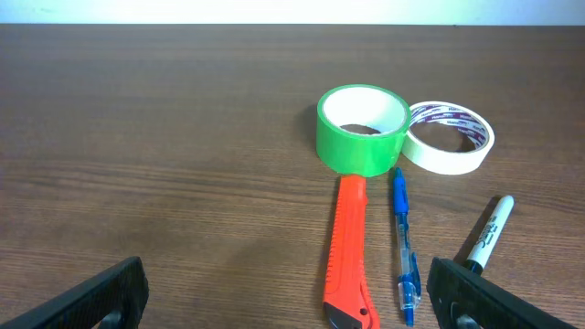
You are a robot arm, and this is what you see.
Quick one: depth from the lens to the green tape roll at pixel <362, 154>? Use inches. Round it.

Maybe 11 in.

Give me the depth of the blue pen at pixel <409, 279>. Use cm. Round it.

The camera is 22 cm from the blue pen at pixel <409, 279>.

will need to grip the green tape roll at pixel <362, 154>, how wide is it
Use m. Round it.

roughly 0.08 m

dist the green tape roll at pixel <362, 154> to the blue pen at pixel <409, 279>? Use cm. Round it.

Around 11 cm, point to point.

